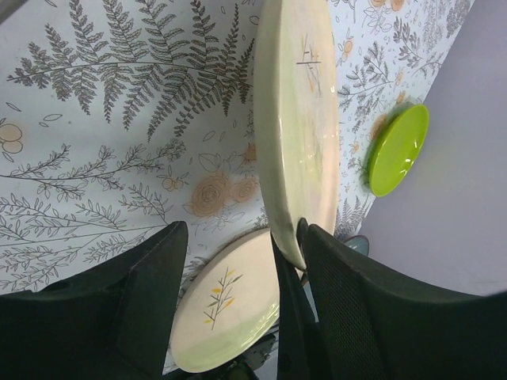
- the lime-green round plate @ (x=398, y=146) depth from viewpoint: 48.0 cm
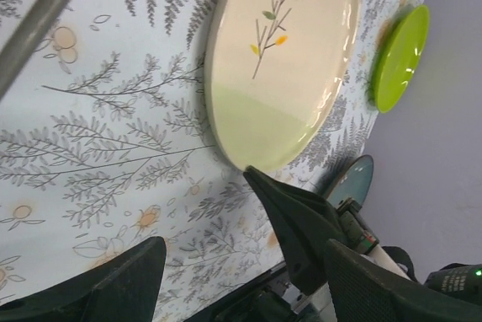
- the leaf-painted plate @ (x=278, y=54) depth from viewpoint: 27.5 cm
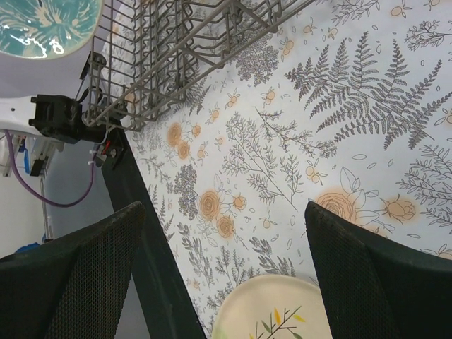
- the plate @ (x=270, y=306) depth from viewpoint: 28.6 cm
